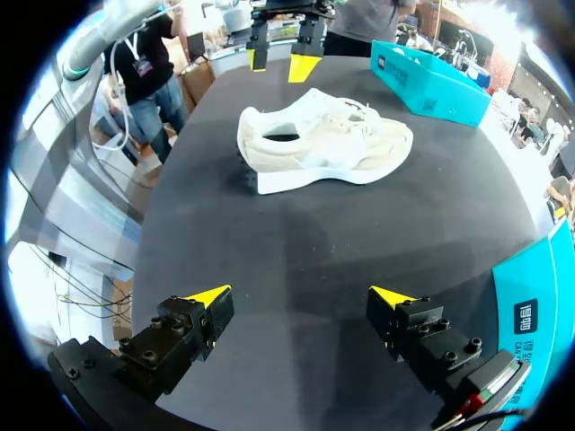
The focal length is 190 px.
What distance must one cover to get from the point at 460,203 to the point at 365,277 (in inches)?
9.43

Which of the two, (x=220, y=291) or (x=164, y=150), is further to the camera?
(x=164, y=150)

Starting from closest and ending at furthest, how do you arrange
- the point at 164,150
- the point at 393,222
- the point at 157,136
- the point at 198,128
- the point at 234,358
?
the point at 234,358 < the point at 393,222 < the point at 198,128 < the point at 157,136 < the point at 164,150

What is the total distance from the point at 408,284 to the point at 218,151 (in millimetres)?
414

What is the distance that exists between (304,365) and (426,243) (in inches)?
9.23

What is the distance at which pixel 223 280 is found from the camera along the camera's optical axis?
0.767 ft

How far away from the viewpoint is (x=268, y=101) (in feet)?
1.406

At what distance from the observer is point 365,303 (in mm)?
207

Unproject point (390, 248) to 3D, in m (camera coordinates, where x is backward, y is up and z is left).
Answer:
(-0.236, -0.037, -0.123)

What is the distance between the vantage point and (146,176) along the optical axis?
1410mm

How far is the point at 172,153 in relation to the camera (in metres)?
0.377

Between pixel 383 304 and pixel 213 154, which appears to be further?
pixel 213 154

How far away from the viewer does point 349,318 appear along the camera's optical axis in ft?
0.661

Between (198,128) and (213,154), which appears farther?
(198,128)

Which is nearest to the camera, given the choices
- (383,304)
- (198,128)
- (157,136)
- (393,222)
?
(383,304)

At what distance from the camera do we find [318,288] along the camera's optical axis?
0.727 ft

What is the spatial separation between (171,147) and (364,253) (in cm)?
141.0

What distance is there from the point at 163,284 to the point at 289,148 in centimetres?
28.3

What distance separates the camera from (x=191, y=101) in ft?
4.831

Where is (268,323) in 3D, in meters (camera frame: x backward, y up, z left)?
(-0.206, -0.127, 0.040)

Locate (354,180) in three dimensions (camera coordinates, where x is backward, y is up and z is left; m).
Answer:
(-0.280, 0.062, -0.083)

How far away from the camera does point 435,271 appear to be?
213mm

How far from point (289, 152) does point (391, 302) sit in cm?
19.9
